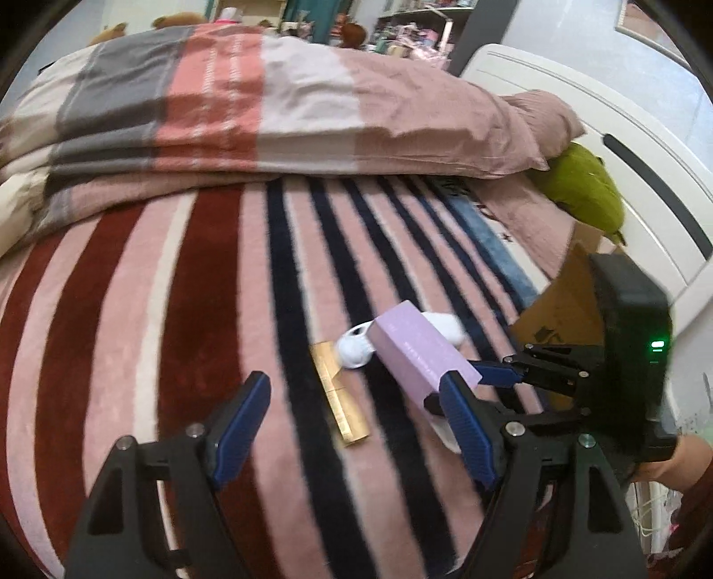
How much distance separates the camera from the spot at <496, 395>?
254 mm
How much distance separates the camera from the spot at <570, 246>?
236 mm
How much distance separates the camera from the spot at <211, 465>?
61 mm
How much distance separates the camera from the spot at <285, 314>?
250 mm
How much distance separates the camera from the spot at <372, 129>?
378 mm
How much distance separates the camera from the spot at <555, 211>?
535 mm
